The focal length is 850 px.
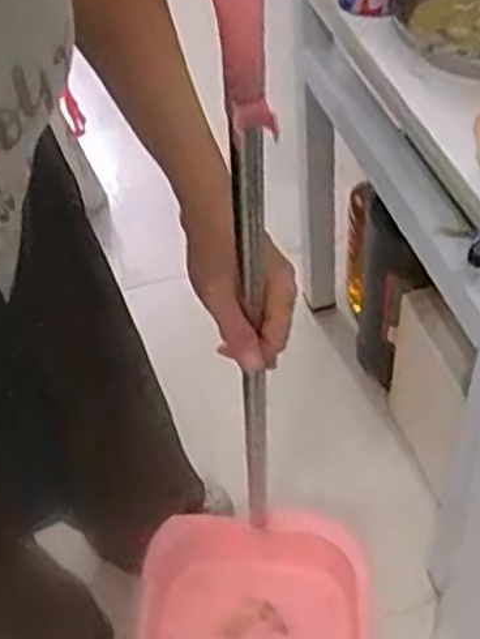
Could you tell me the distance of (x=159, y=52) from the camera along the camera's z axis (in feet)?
1.778

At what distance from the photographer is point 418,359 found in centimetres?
126.2

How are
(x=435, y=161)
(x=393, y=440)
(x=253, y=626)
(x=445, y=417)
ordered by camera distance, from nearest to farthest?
1. (x=435, y=161)
2. (x=253, y=626)
3. (x=445, y=417)
4. (x=393, y=440)

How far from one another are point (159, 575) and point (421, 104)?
60.5 cm

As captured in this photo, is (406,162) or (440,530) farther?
(440,530)

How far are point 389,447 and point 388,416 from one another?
58mm

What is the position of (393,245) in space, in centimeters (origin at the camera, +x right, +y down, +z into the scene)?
(23.0, -11.0, 127.0)

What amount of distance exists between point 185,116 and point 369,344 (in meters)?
0.997

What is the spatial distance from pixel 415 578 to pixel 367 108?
2.257 ft

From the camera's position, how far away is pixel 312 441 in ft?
4.857

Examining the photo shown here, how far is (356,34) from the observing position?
0.954 metres

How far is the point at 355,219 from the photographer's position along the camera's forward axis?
4.816 feet

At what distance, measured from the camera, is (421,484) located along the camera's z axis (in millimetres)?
1342

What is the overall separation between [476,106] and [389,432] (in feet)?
2.353

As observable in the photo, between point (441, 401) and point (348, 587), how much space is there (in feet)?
1.142

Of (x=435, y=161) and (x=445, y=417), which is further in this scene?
(x=445, y=417)

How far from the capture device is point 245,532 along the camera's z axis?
3.332ft

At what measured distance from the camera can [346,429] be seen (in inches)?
57.40

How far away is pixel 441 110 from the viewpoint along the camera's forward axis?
2.815ft

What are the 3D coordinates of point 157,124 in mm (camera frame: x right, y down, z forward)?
(-54, -128, 559)

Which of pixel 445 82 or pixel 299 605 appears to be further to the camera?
pixel 299 605

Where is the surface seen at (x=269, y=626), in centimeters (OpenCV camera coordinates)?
(3.3, 34.6, 95.9)

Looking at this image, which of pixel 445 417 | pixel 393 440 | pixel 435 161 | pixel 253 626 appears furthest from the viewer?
pixel 393 440
